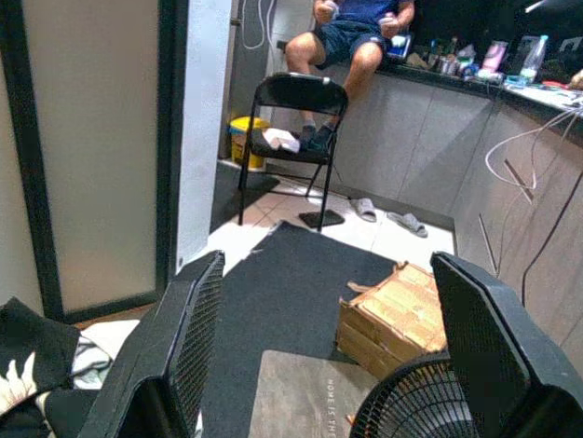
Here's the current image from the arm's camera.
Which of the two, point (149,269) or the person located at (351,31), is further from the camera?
person located at (351,31)
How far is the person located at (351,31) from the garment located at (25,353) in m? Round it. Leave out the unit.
1.83
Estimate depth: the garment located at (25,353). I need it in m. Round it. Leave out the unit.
0.32
